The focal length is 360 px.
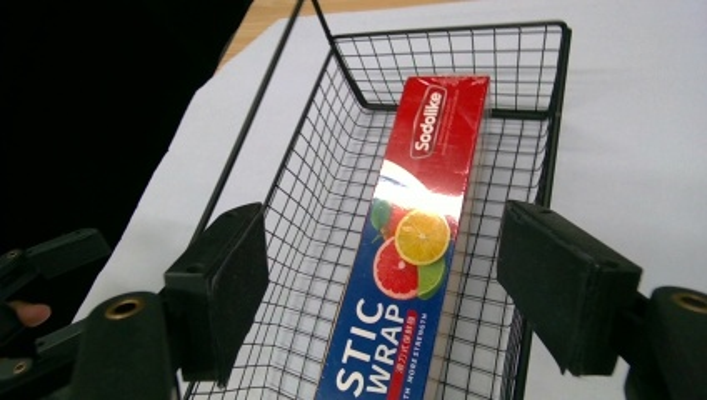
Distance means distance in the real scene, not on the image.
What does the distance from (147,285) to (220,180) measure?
204 mm

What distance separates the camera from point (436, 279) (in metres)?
0.178

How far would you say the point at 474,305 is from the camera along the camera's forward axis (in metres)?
0.219

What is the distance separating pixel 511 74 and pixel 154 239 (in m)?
0.341

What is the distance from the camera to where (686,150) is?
0.696 feet

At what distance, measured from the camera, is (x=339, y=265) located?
26.1 centimetres

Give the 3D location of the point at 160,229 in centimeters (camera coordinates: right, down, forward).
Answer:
(-18.1, 2.7, 34.1)

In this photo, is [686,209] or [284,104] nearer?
[686,209]

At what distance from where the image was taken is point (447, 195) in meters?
0.194

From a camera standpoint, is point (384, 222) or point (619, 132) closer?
point (384, 222)

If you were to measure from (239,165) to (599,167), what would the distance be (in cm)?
28.5

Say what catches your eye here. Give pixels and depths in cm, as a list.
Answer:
- plastic wrap box [417,250]: 18.7 cm

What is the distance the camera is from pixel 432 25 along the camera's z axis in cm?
32.5

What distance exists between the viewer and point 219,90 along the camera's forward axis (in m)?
0.399

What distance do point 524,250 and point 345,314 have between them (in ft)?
0.396

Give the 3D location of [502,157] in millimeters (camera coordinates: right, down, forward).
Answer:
(105, -30, 250)

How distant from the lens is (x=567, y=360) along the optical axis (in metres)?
0.070

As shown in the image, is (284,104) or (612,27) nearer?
(612,27)
